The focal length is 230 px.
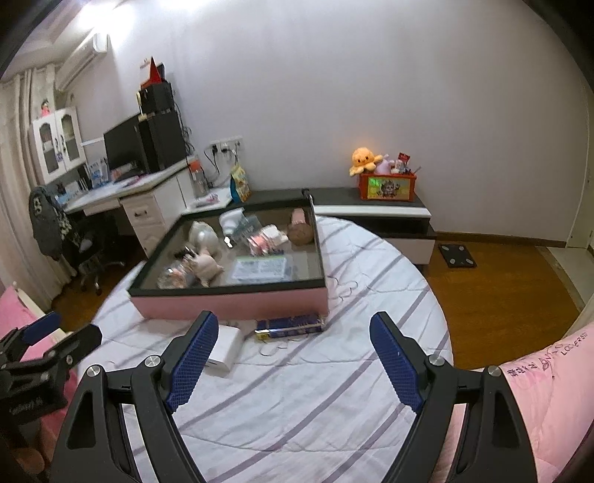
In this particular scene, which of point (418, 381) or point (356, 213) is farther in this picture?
point (356, 213)

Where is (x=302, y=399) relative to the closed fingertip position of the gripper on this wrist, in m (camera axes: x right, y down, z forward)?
(0.008, 0.105, 0.062)

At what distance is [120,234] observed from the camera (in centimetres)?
202.9

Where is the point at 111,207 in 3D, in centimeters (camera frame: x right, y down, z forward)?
(-117.2, -30.6, 111.9)

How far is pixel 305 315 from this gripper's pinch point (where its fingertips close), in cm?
14.2

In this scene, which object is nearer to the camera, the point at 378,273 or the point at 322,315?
the point at 322,315

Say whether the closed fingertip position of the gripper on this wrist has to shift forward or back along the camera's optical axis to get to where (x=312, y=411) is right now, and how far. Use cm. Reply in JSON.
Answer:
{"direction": "forward", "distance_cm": 5.0}

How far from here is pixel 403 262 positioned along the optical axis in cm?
33.5

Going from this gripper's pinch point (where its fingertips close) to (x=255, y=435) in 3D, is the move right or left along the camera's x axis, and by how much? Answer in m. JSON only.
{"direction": "left", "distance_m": 0.036}

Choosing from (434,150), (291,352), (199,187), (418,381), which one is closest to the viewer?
(418,381)

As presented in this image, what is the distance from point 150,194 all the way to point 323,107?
43.54 inches

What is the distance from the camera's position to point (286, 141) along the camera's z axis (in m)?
1.316

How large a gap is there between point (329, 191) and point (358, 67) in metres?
0.831

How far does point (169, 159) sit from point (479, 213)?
7.426 ft

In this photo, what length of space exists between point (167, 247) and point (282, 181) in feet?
3.940

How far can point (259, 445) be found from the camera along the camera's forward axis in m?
0.154

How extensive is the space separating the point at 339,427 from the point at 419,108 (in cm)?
155.3

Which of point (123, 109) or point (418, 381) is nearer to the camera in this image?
point (418, 381)

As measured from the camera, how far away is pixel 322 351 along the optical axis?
0.769 feet

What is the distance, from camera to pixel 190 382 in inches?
2.96

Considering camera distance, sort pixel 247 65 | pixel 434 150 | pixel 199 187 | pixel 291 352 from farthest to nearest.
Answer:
1. pixel 199 187
2. pixel 434 150
3. pixel 247 65
4. pixel 291 352

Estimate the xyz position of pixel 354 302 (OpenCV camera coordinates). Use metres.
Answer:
(0.080, 0.062, 0.284)

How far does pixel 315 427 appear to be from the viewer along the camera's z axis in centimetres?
16.5

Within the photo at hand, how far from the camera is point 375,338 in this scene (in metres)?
0.103

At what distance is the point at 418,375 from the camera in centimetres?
6.3

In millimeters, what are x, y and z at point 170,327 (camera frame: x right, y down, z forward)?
(-172, 102, 279)

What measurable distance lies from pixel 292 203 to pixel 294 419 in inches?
14.41
